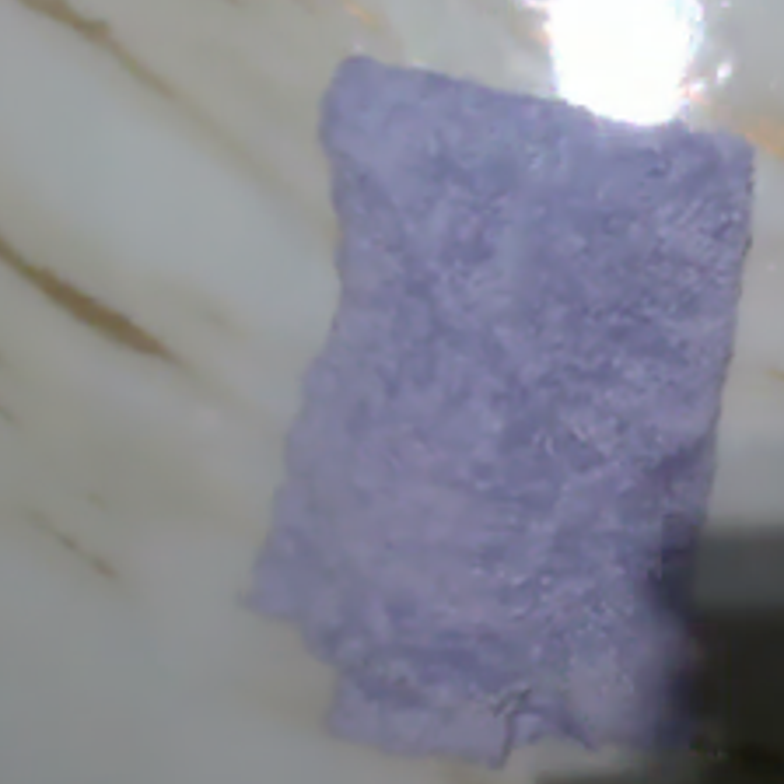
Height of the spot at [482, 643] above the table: 2.5 cm.
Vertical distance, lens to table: 41.4 cm.
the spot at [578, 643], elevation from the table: 1.9 cm.
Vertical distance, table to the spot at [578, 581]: 2.4 cm.
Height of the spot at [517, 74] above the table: 0.0 cm.
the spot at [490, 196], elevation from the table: 3.8 cm.
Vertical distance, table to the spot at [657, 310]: 3.2 cm.
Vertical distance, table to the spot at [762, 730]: 0.0 cm.
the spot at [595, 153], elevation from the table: 4.0 cm.
